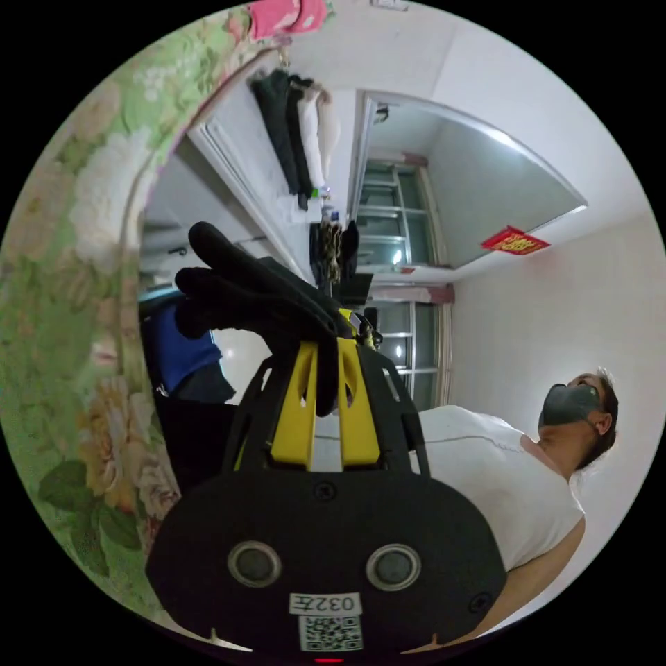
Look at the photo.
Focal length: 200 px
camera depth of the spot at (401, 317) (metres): 3.2
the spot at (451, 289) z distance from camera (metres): 2.8
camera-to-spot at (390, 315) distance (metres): 3.2
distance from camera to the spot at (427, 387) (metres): 3.2
